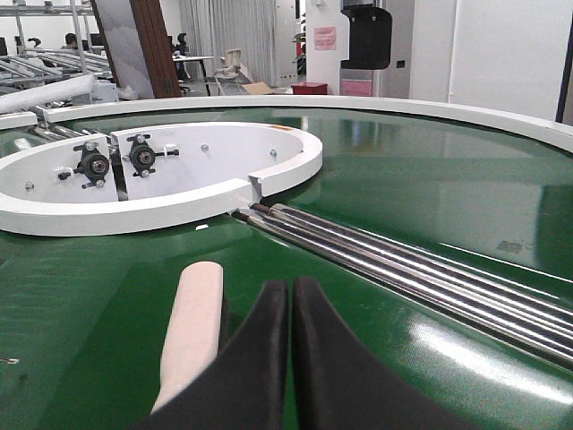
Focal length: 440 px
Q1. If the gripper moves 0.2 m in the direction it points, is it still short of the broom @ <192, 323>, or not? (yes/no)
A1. no

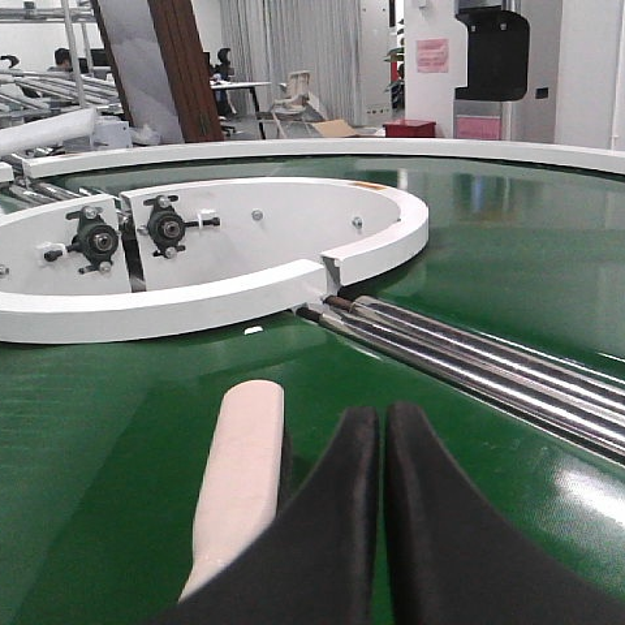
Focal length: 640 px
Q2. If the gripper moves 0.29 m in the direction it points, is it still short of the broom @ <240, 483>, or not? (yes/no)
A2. no

